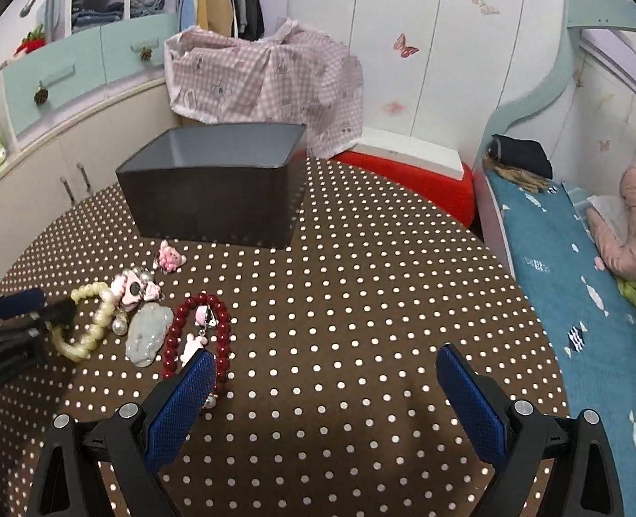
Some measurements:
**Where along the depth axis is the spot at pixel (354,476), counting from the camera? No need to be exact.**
10 centimetres

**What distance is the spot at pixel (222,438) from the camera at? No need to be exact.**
11 centimetres

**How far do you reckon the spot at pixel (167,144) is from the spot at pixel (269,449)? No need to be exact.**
24 centimetres

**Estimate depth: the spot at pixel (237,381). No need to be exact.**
14 centimetres

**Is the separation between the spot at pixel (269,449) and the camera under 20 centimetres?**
yes

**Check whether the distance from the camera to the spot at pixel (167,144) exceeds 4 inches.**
yes

